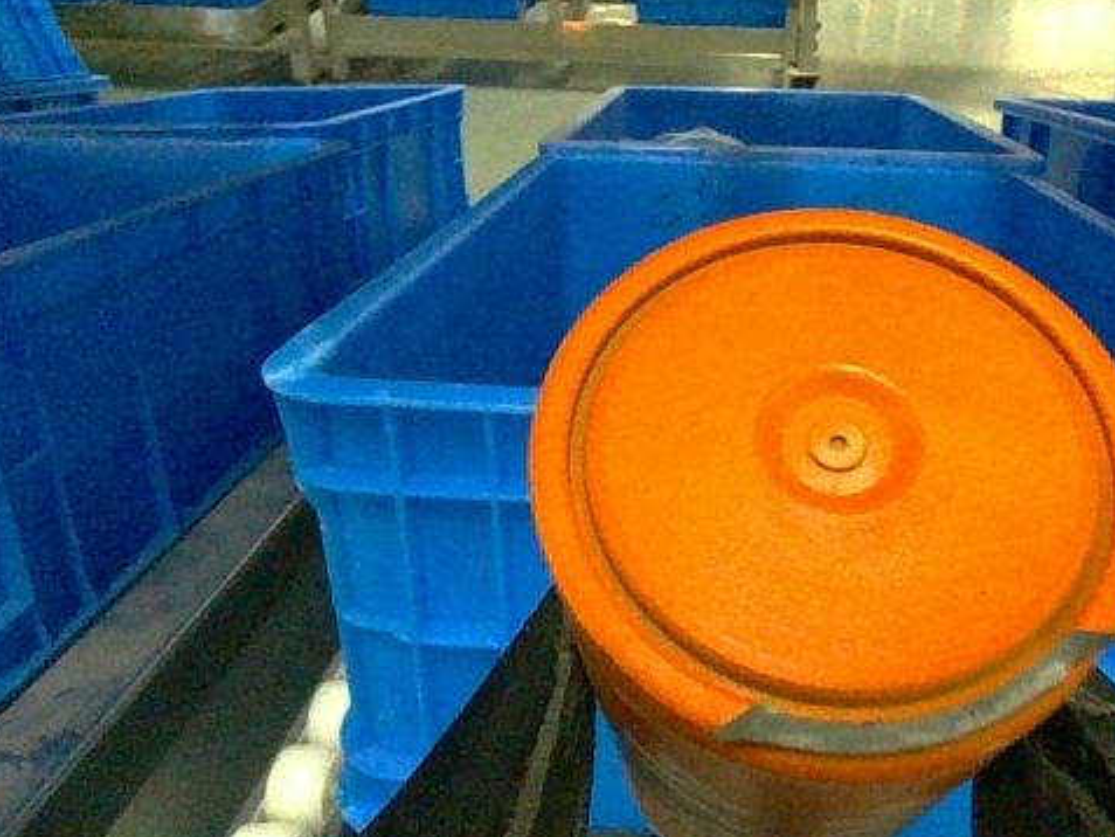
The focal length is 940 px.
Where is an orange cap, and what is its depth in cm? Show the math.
Position in the image: (842, 466)
Edges: (832, 212), (855, 721)
Apparent size = sqrt((855 - 832)^2 + (721 - 212)^2) = 510 px
Actual size ≈ 3.6 cm
Depth = focal length * actual size / apparent size = 940 * 3.6 / 510 = 6.6 cm
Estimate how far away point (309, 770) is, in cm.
33.9
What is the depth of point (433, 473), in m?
0.252
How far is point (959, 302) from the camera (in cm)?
6.9
